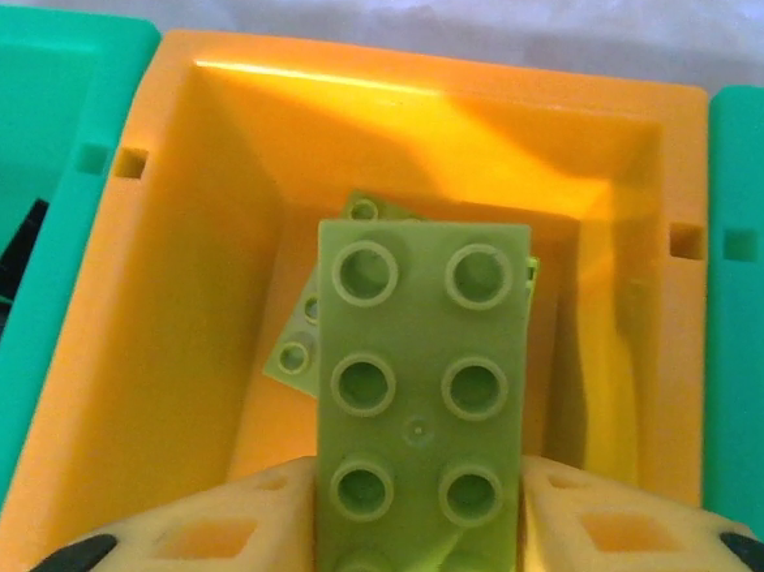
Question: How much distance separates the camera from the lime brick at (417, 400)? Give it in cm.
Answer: Around 8.0cm.

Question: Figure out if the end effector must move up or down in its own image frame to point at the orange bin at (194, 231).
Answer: Up.

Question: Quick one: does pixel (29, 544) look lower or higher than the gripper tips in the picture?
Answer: Lower.

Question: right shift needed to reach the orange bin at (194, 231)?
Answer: No.

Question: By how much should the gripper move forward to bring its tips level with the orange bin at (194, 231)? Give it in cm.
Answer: Around 4.7cm.

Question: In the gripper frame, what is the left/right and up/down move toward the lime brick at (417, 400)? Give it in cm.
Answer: Left: 0.0cm, up: 2.2cm.

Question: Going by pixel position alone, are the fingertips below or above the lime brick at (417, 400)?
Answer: Below.

